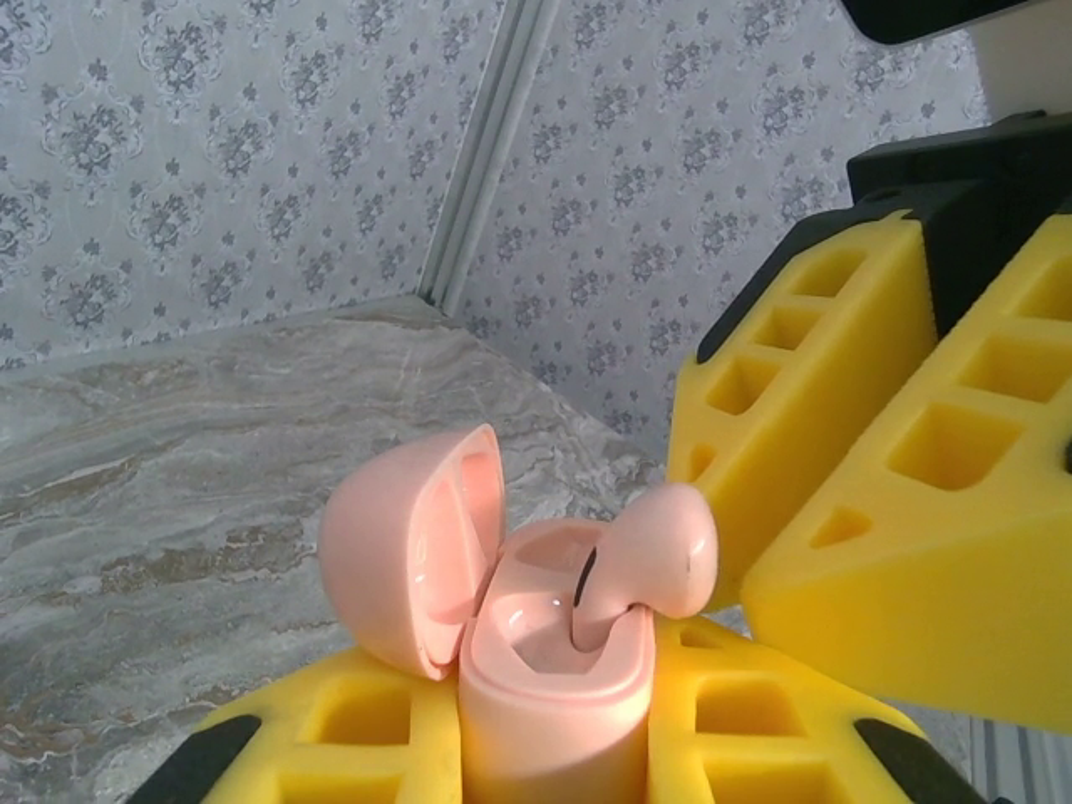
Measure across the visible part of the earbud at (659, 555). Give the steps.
Physical span ≈ 1.7 cm
Opposite edges: (584, 579), (717, 537)
Apparent span = √((717 − 584)² + (579 − 537)²) = 139 px
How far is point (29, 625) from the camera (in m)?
0.335
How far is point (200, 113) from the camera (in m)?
0.513
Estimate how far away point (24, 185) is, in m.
0.441
